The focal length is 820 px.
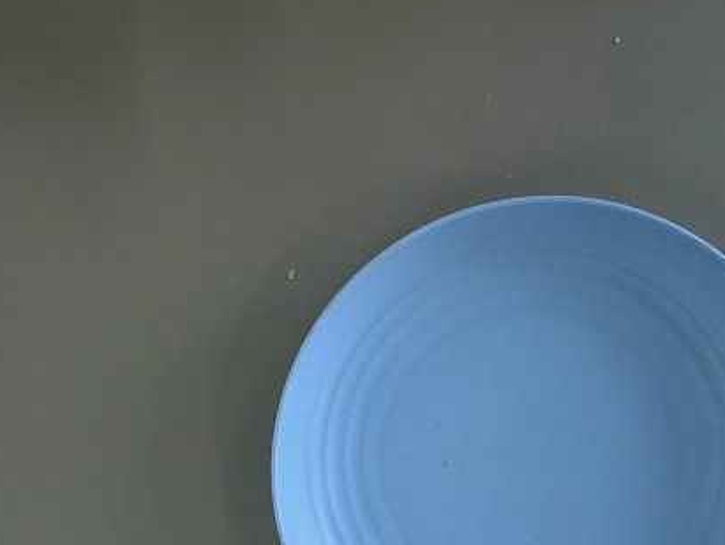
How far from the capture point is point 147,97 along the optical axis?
353 mm

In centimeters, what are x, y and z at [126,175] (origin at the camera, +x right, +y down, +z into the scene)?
(-10.2, -4.2, 35.3)

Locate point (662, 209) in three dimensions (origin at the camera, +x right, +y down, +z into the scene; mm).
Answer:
(127, -27, 356)

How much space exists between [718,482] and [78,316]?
11.13 inches

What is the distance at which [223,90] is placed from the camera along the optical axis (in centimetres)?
35.3

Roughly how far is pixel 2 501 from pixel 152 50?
20.7cm

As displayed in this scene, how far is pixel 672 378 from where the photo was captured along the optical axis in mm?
349

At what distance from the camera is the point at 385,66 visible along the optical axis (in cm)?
35.4

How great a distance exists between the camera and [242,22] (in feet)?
1.16

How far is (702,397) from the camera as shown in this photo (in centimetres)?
34.8

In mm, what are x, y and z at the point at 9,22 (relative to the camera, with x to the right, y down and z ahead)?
(-151, -107, 352)

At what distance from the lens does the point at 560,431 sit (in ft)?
1.15

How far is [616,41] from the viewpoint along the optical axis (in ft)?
1.17

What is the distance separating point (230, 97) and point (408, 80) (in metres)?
0.08

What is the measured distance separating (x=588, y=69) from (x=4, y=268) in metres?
0.26

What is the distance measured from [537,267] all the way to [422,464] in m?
0.10

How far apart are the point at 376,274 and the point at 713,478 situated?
16.8 centimetres

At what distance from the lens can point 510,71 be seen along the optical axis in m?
0.35
